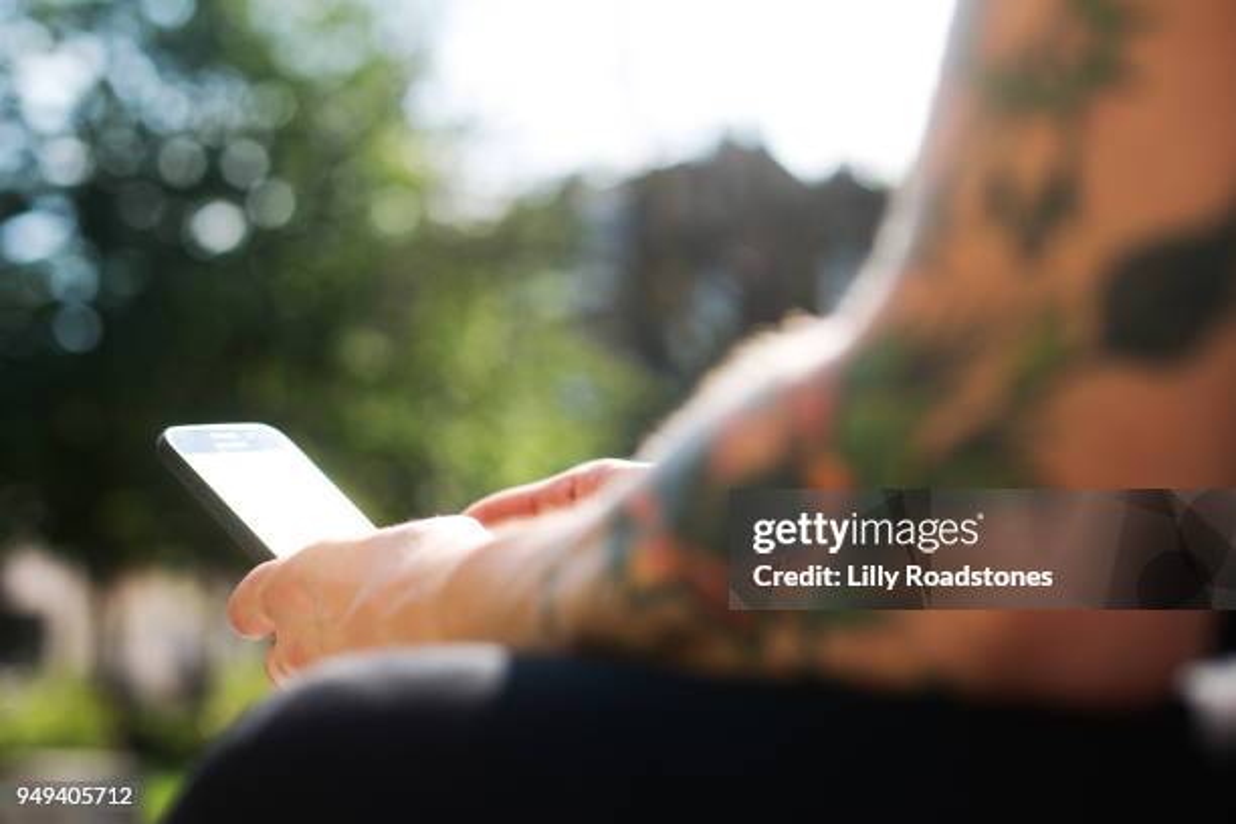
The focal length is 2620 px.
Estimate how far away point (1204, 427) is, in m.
0.665
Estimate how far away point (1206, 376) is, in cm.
66.5
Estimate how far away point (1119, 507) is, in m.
0.696
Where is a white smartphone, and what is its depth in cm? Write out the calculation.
Pixel: (259, 487)
Edge pixels: (160, 435), (364, 534)
Size in pixels = sqrt((364 - 160)^2 + (534 - 435)^2) = 227 px
True size ≈ 9.5 cm
Depth = focal length * true size / size in pixels = 2620 * 9.5 / 227 = 109.6 cm
